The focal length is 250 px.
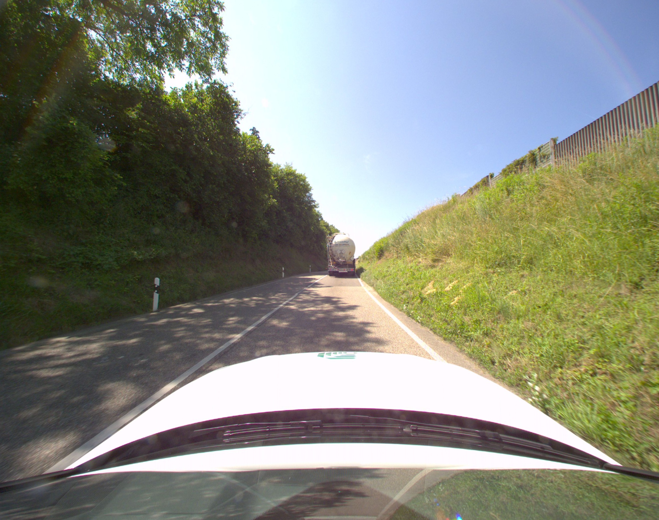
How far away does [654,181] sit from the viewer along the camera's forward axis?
180 inches

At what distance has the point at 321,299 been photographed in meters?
9.26

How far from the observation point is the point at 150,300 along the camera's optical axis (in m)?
8.30

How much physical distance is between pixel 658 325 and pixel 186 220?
16.6 m

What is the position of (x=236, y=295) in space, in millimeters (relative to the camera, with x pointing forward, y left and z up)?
(10648, 4198, -1583)

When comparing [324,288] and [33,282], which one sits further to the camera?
[324,288]

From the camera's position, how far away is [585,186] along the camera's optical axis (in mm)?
6125

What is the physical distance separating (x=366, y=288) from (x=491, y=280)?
7.32 m

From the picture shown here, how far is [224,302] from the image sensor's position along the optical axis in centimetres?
884

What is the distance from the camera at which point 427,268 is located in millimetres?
9514

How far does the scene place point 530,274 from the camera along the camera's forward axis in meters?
4.96

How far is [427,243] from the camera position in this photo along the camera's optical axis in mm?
10231

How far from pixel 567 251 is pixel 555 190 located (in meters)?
2.92

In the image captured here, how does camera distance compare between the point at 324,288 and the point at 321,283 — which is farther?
the point at 321,283

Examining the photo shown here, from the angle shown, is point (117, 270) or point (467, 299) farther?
point (117, 270)

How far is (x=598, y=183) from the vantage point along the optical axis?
5682 millimetres

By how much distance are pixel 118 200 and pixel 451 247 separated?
45.9ft

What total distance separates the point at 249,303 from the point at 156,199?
807cm

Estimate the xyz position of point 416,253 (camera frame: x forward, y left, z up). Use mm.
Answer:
(11157, -3748, 227)

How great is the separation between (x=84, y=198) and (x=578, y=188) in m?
14.2

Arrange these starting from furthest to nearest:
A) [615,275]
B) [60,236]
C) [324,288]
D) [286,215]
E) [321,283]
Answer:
[286,215], [321,283], [324,288], [60,236], [615,275]

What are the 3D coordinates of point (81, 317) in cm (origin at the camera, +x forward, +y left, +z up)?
(622, 637, -148)

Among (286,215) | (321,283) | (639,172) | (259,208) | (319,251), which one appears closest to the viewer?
(639,172)
